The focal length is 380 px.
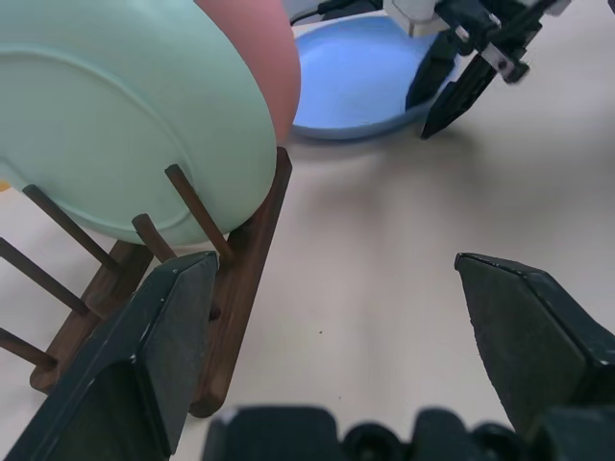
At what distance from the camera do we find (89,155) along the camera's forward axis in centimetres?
19.3

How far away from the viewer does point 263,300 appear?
0.233 m

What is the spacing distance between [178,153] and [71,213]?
10.1 centimetres

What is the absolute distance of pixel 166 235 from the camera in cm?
23.2

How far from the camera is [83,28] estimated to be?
145 mm

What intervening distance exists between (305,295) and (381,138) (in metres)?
0.155

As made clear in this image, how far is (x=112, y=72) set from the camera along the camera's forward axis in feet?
0.511

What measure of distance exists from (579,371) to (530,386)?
0.043 ft

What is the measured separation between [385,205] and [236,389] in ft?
0.489

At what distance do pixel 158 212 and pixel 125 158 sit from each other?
3.8 centimetres

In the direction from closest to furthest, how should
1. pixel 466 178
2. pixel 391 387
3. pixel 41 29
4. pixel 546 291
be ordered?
pixel 546 291
pixel 41 29
pixel 391 387
pixel 466 178

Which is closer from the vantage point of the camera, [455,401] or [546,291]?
[546,291]

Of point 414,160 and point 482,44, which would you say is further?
point 414,160

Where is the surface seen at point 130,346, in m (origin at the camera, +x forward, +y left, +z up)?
(0.061, 0.029, -0.018)

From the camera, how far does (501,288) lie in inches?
3.28

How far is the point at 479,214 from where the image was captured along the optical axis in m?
0.234

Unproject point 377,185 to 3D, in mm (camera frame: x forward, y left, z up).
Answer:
(276, -50, 34)

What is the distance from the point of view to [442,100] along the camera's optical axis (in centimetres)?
27.9

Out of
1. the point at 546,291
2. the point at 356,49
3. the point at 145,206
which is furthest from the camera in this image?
the point at 356,49

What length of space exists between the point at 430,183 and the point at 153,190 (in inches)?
7.00

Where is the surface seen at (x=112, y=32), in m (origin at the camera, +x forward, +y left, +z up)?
(0.146, 0.076, 0.078)

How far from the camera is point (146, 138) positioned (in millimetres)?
179

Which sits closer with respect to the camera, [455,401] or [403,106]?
[455,401]
